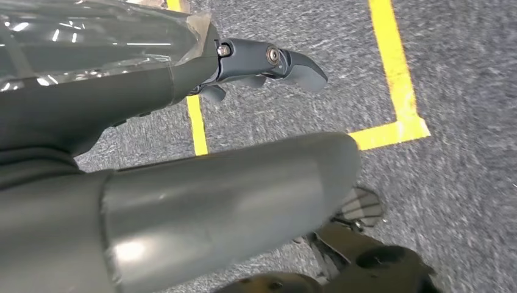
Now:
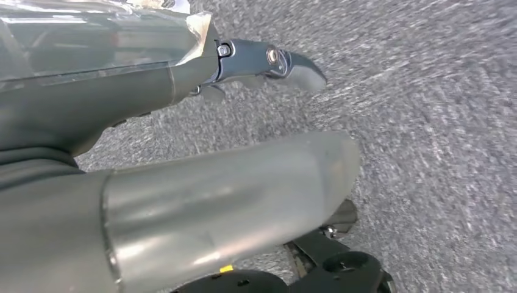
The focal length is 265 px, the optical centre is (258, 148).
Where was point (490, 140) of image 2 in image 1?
out of view
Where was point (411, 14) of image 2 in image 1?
out of view
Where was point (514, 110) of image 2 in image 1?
out of view
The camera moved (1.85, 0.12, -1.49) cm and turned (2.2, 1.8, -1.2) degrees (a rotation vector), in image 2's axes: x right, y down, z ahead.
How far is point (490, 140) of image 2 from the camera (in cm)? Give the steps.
Match in image 1: out of view, so can't triangulate
Depth ≈ 40.3 cm
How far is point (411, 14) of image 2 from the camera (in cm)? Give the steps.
Match in image 1: out of view, so can't triangulate
Depth ≈ 43.0 cm
